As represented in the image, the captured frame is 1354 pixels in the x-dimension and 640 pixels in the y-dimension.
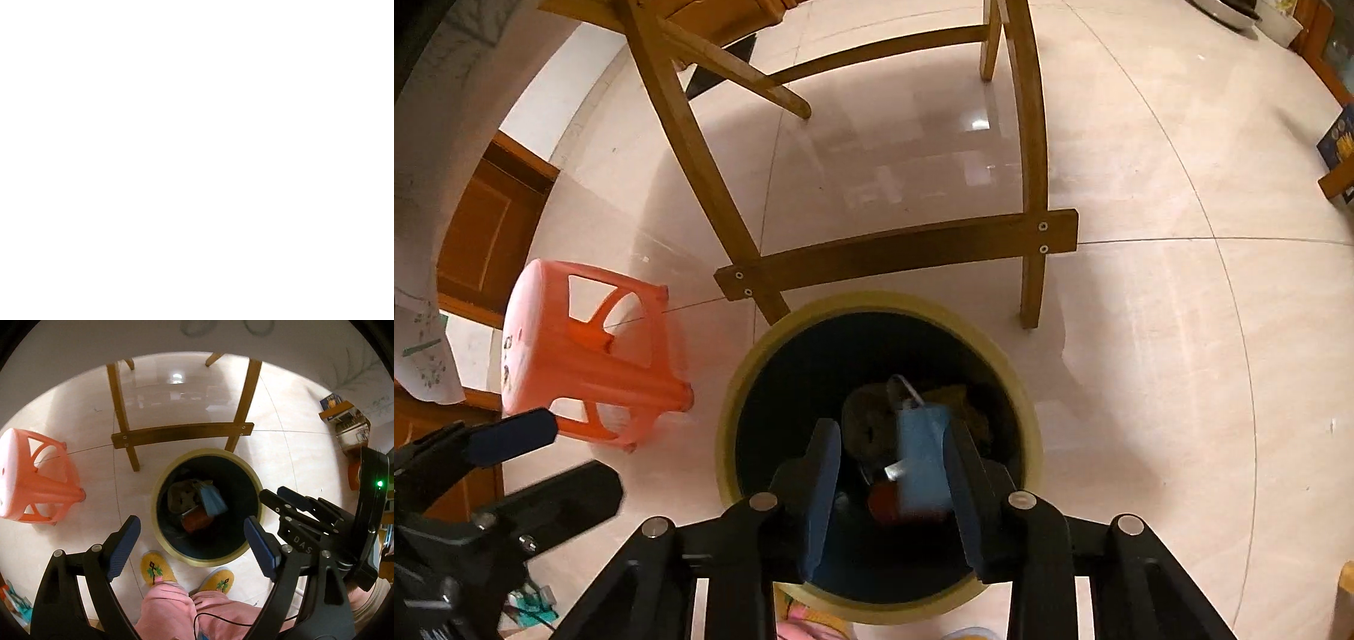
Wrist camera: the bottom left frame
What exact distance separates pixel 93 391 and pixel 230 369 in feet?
2.35

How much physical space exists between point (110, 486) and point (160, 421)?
1.010ft

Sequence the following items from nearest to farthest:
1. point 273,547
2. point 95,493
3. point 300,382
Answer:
point 273,547 < point 95,493 < point 300,382

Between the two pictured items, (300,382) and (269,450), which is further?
(300,382)

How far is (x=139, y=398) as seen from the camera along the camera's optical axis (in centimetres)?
55.1

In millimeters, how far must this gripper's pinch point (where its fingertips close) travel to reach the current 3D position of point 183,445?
443

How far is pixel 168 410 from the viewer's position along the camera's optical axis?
0.57 meters

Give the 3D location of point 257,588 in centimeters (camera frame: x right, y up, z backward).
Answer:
(30.4, -54.0, -52.0)

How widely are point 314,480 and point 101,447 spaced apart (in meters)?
1.06

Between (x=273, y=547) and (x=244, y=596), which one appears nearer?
(x=273, y=547)

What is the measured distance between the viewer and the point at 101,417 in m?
0.51

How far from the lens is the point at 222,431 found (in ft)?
1.22

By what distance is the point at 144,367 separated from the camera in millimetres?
572

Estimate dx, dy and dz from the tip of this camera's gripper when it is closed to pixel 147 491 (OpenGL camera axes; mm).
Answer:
(-158, -21, -377)

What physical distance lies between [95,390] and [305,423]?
1.17 meters

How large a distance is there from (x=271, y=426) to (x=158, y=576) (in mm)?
785

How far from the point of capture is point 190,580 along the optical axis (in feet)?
1.62

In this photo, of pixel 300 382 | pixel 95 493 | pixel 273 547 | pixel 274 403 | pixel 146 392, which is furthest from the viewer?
pixel 300 382

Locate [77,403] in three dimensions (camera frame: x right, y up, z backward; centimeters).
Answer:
(-54.4, 33.4, -49.6)

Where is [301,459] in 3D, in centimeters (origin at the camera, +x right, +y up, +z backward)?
(57.2, 8.3, -65.1)

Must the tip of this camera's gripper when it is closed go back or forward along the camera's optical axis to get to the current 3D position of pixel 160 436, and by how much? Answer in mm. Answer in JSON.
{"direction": "forward", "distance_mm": 218}

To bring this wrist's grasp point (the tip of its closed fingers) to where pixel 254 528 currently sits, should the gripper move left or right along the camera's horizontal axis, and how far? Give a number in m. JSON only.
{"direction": "right", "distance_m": 0.043}

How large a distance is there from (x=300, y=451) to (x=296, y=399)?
377 millimetres

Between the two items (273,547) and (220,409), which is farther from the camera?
(220,409)

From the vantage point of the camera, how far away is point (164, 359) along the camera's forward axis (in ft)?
1.95

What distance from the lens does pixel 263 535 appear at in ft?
0.28

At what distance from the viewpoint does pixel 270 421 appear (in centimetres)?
63.1
